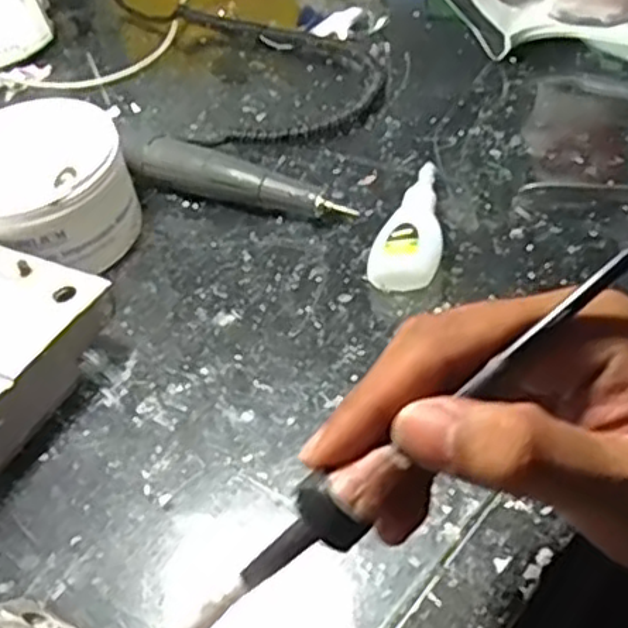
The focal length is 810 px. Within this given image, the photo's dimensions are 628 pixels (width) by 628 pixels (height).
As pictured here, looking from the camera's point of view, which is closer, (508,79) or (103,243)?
(103,243)

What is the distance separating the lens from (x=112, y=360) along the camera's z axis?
39.6cm

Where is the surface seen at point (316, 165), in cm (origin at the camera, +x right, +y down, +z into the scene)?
(0.2, -8.9, 48.5)

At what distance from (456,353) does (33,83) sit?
1.523ft

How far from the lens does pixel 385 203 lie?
45.1 centimetres

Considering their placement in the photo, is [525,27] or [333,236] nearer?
[333,236]

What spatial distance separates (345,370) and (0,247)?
17.7cm

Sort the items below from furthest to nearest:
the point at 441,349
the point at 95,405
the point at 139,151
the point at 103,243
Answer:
1. the point at 139,151
2. the point at 103,243
3. the point at 95,405
4. the point at 441,349

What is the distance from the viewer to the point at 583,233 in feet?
1.368

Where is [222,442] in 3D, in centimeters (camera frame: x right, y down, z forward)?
(-3.9, 5.5, 35.5)

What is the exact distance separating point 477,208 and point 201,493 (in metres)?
0.216

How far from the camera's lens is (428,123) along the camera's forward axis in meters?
0.500

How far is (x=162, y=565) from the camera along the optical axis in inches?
12.63

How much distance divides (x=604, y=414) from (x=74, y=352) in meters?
0.241

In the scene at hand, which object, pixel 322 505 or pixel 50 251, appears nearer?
pixel 322 505

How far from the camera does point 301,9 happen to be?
0.688 m

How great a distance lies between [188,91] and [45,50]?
137mm

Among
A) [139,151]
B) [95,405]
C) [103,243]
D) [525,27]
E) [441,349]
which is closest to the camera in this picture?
[441,349]

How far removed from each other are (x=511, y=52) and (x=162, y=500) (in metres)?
0.370

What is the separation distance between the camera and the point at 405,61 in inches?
21.88

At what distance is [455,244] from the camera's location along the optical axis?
0.421 meters

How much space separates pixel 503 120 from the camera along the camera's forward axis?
0.493 metres

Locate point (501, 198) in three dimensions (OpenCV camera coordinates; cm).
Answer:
(10.5, -6.5, 44.5)
